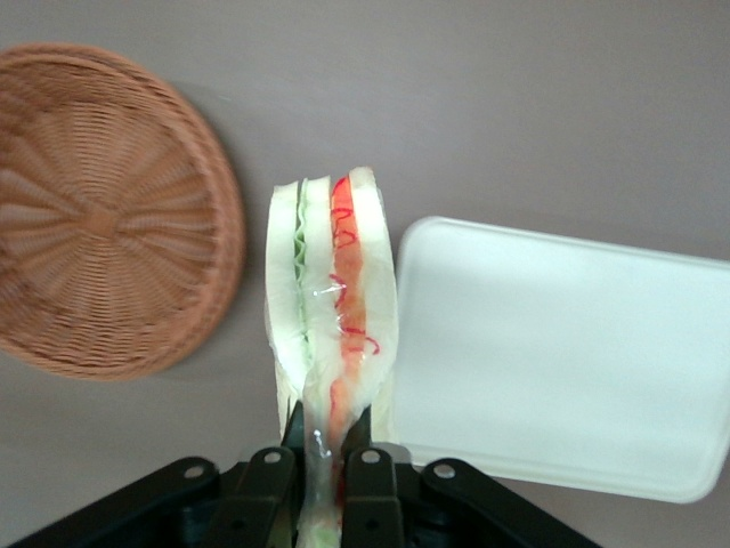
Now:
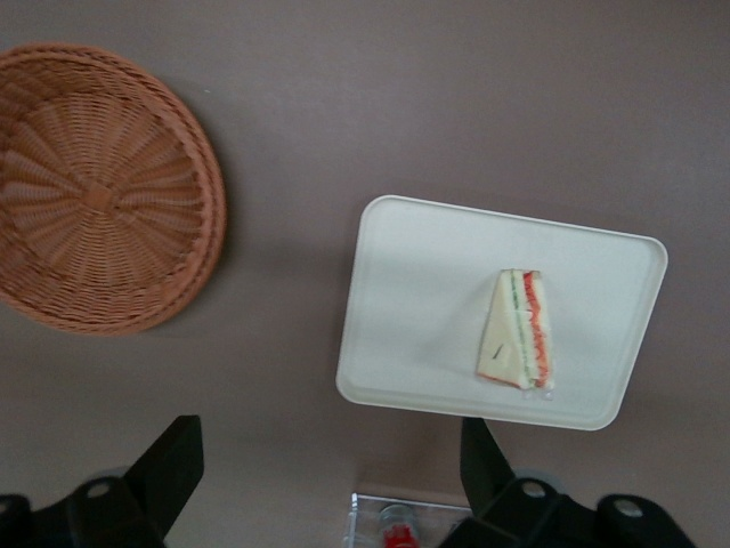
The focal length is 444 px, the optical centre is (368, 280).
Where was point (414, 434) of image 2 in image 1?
hidden
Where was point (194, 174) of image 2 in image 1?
[208, 193]
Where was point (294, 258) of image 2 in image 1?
hidden
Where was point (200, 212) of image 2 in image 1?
[214, 238]
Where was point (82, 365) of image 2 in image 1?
[81, 410]
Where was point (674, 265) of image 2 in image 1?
out of view
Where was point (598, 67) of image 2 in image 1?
[695, 61]
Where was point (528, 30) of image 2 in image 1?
[608, 18]
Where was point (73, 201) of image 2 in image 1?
[72, 225]
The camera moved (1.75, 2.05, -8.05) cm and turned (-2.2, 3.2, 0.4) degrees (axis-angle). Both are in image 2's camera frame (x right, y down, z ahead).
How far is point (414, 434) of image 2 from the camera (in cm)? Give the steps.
In image 1: hidden, so can't triangulate
Estimated depth ≈ 59.4 cm
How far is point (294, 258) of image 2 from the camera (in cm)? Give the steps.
In image 1: hidden, so can't triangulate
Estimated depth ≈ 52.7 cm
